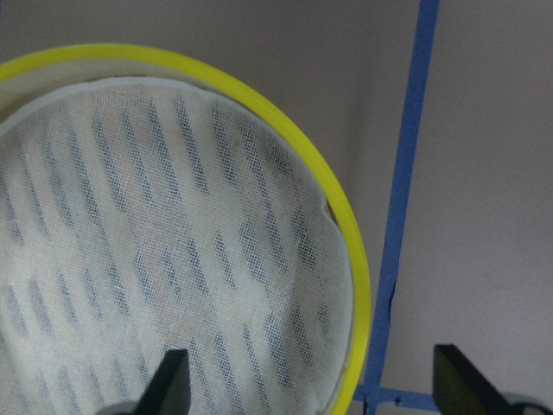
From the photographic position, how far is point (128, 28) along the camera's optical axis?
0.217m

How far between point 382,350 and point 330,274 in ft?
0.231

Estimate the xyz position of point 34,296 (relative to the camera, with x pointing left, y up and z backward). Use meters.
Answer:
(0.127, -0.047, -0.204)

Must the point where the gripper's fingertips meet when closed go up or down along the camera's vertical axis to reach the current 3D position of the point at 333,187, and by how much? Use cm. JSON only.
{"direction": "up", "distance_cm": 6.7}

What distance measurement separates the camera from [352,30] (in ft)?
0.704

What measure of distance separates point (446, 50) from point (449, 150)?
2.10 inches

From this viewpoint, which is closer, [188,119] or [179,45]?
[188,119]

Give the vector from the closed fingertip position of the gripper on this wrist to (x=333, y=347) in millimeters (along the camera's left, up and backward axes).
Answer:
(-14, -10, -35)

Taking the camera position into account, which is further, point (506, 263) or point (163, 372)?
point (506, 263)

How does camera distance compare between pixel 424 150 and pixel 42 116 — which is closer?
pixel 42 116

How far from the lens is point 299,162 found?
18.8 cm

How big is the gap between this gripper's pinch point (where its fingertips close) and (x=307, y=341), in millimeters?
42

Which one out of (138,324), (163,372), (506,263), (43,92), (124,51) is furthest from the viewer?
(506,263)

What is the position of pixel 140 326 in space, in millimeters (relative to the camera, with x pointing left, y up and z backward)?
(72, -62, -204)

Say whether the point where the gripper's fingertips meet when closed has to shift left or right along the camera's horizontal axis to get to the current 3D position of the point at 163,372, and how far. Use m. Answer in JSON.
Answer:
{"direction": "left", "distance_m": 0.048}

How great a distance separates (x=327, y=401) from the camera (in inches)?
7.61

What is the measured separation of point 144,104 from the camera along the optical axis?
194 mm

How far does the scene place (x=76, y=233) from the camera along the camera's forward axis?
20.1cm

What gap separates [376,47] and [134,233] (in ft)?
0.526

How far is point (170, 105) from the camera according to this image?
193mm

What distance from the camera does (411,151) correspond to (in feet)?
0.719

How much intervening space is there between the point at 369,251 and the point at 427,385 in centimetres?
8.6

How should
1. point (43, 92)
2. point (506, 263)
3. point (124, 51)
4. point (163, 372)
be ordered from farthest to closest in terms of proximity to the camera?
point (506, 263) → point (43, 92) → point (124, 51) → point (163, 372)

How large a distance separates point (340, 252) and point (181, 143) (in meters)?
0.093

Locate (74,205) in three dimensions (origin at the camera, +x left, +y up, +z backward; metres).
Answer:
(0.104, 0.000, -0.200)

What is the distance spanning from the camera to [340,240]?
0.604ft
